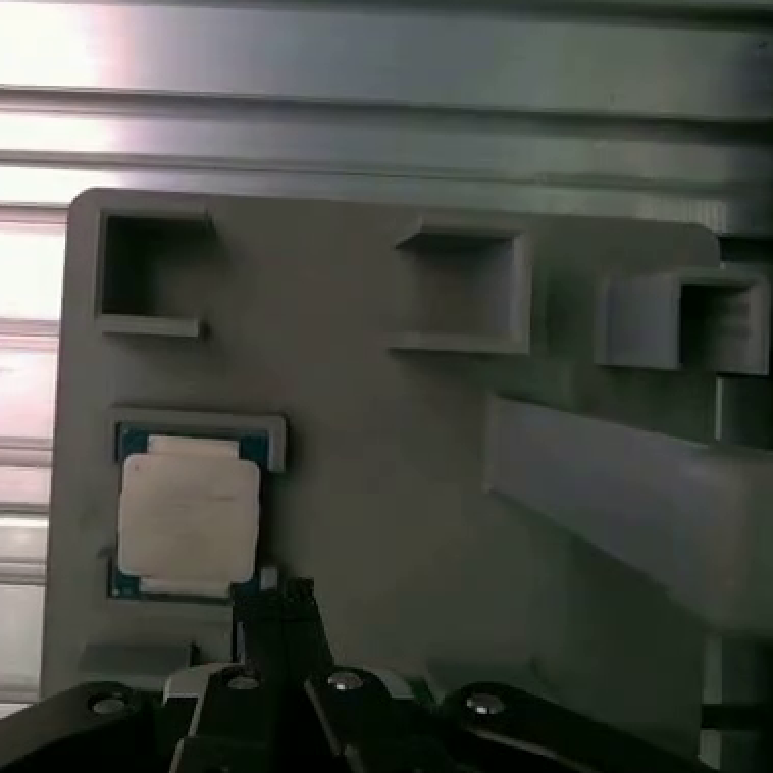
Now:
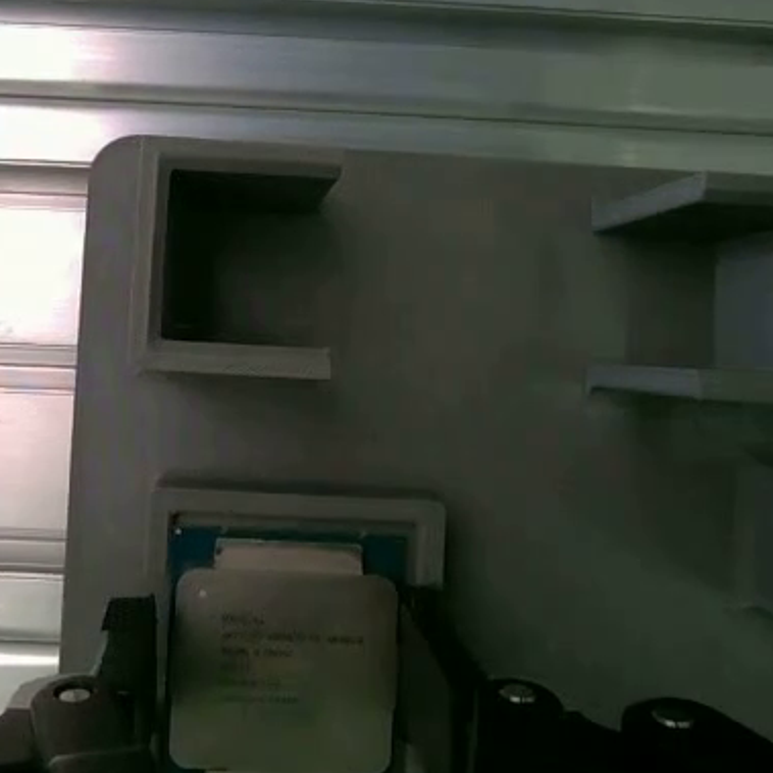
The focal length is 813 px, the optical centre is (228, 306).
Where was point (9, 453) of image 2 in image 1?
[17, 390]
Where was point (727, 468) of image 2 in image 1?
[479, 398]
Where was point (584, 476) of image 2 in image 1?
[384, 403]
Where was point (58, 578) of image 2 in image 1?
[47, 467]
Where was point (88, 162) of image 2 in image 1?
[68, 204]
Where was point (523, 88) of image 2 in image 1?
[351, 151]
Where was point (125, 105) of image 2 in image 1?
[91, 166]
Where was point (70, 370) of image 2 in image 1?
[55, 336]
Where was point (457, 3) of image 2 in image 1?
[307, 96]
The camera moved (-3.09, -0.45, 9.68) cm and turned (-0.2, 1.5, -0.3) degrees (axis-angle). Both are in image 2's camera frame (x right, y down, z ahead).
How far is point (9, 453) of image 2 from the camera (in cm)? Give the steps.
In image 1: (17, 390)
Lens distortion: small
Corrected for the turn = (17, 390) rotated by (0.2, -1.5, 0.3) degrees = (-6, 387)
Parallax in y = 387 - 453 = -66 px
Pixels from centre = 387 - 306 = 81 px
Depth = (focal length * move down - pixels from centre * move ahead) / parallax = (813 * (-0.45) - 81 * 9.68) / (-66) = (-365.85 - 784.08) / (-66) = -1149.93 / (-66) = 17.4 cm
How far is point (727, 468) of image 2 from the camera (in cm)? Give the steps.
In image 1: (479, 398)
Lens distortion: small
Corrected for the turn = (479, 398) rotated by (0.2, -1.5, 0.3) degrees = (455, 396)
Parallax in x = 455 - 727 = -272 px
Pixels from centre = 455 - 228 = 227 px
Depth = (focal length * move right - pixels from centre * move ahead) / parallax = (813 * (-3.09) - 227 * 9.68) / (-272) = (-2512.17 - 2197.36) / (-272) = -4709.53 / (-272) = 17.3 cm
